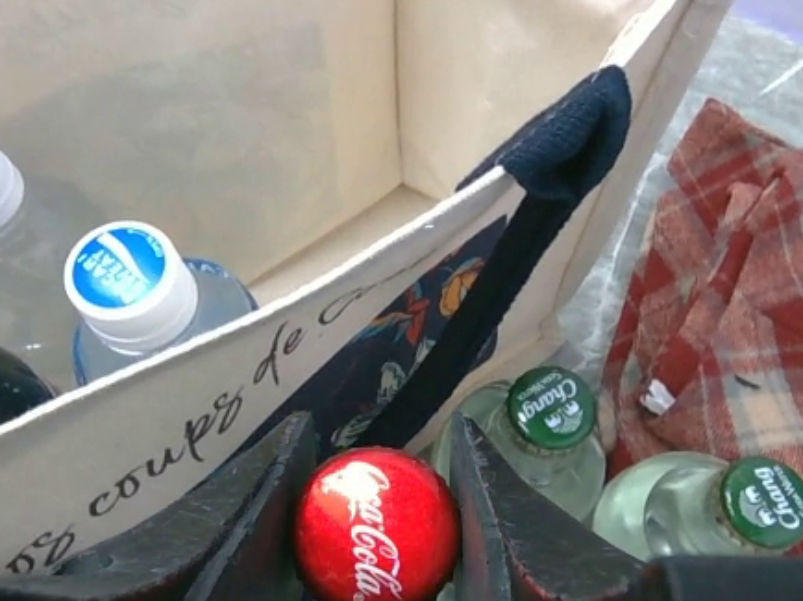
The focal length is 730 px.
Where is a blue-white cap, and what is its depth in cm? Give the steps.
Location: (130, 287)
Edges: (84, 317), (178, 255)
Size in pixels = sqrt((178 - 84)^2 + (317 - 255)^2) = 113 px
Physical size: about 2.8 cm
Depth = focal length * physical size / size in pixels = 730 * 2.8 / 113 = 18.1 cm
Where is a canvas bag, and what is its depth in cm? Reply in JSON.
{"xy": [274, 84], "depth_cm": 31.4}
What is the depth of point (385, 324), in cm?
24.5
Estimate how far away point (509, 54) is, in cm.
27.6
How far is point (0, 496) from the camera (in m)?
0.145
